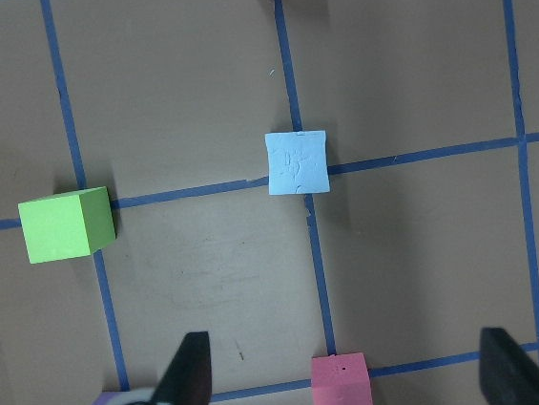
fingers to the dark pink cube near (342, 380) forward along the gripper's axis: 10.9 in
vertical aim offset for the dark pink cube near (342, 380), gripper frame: down 7.2 in
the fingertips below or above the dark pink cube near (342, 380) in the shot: above
